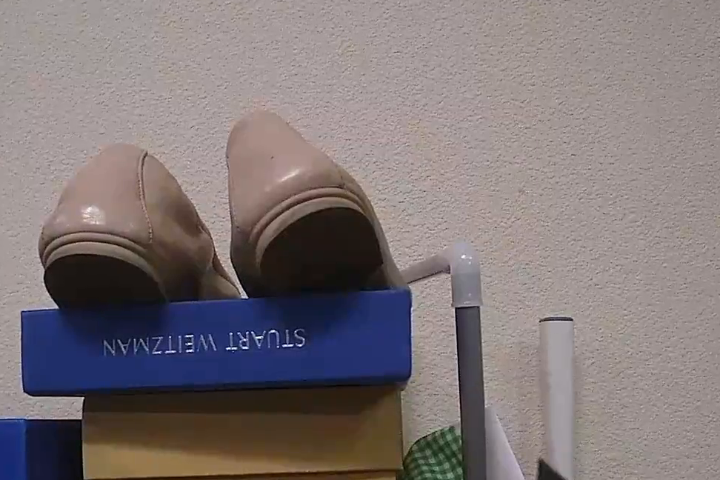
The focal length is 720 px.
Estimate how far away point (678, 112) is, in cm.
67.8
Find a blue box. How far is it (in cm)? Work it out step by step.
Location: (302, 337)
Edge pixels: (20, 350), (411, 336)
Span in pixels = √((411 − 20)² + (350 − 336)²) = 391 px
Physical span ≈ 16.6 cm
Distance = focal length × physical span ÷ span in pixels = 720 × 16.6 ÷ 391 = 30.6 cm
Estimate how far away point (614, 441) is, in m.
0.664
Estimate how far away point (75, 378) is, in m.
0.303
